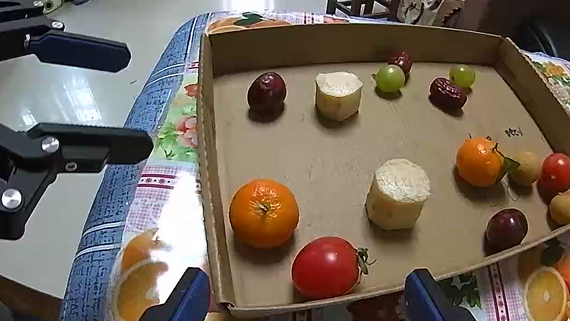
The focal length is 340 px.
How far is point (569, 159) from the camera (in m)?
0.205
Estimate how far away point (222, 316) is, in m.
0.162
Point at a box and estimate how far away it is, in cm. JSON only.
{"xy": [325, 161], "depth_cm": 21.9}
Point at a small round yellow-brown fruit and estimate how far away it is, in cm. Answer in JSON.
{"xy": [527, 174], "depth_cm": 20.9}
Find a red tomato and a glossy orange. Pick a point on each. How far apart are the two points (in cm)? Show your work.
Red tomato: pixel (328, 266), depth ≈ 15.1 cm
Glossy orange: pixel (264, 211), depth ≈ 16.3 cm
Difference in the image plane ≈ 3.9 cm
Depth difference = 16.3 - 15.1 = 1.2 cm
Straight-line distance = √(difference in the image plane² + depth difference²) = √(3.9² + 1.2²) = 4.1 cm
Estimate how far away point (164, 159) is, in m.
0.210
